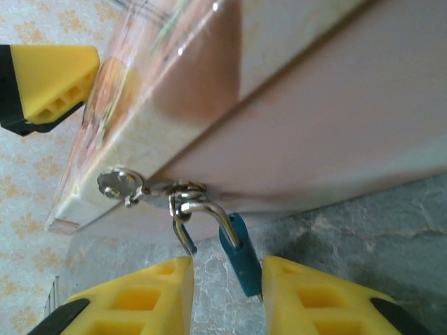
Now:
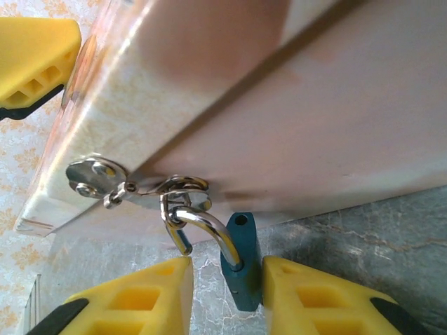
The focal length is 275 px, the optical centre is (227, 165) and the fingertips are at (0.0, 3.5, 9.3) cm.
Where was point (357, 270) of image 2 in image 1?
[332, 257]
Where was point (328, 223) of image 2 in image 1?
[311, 219]
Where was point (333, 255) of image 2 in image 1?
[314, 246]
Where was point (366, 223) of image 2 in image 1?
[340, 218]
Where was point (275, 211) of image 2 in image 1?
[264, 208]
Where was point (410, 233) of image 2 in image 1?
[373, 225]
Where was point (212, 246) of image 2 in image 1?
[216, 242]
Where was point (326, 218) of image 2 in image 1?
[309, 214]
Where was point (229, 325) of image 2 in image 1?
[230, 310]
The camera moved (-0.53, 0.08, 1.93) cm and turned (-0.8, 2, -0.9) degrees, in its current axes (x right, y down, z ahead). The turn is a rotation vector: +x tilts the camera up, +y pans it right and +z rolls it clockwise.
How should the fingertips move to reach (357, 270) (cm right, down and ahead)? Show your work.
Match in image 1: (332, 257)
Lens distortion: small
Corrected for the turn = (332, 257) rotated by (0.8, -2, 0.9) degrees = (319, 253)
Parallax in x = 319 - 357 = -38 px
Pixels from centre = 319 - 227 = 92 px
Depth = (focal length * move right - pixels from centre * move ahead) / parallax = (275 * (-0.53) - 92 * 1.93) / (-38) = (-145.75 - 177.56) / (-38) = -323.31 / (-38) = 8.5 cm
Right of the camera = (x - centre x) * depth / focal length = (357 - 227) * 8.5 / 275 = 4.0 cm
Down from the camera = (y - centre y) * depth / focal length = (270 - 165) * 8.5 / 275 = 3.2 cm
From the fingertips = (right, down, depth) - fingertips = (4.0, 3.2, 8.5) - (0.0, 3.5, 9.3) = (4.0, -0.3, -0.8) cm
Would the fingertips close on that exact spot? maybe
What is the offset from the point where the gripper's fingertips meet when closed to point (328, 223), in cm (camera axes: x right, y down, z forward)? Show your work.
Match in image 1: (311, 219)
Lens distortion: small
Corrected for the turn = (311, 219) rotated by (0.8, -2, 0.9) degrees = (300, 216)
Parallax in x = 300 - 328 = -28 px
Pixels from centre = 300 - 227 = 73 px
Depth = (focal length * move right - pixels from centre * move ahead) / parallax = (275 * (-0.53) - 73 * 1.93) / (-28) = (-145.75 - 140.89) / (-28) = -286.64 / (-28) = 10.2 cm
Right of the camera = (x - centre x) * depth / focal length = (328 - 227) * 10.2 / 275 = 3.7 cm
Down from the camera = (y - centre y) * depth / focal length = (223 - 165) * 10.2 / 275 = 2.2 cm
From the fingertips = (right, down, depth) - fingertips = (3.7, 2.2, 10.2) - (0.0, 3.5, 9.3) = (3.7, -1.3, 0.9) cm
Would the fingertips close on that exact spot? maybe
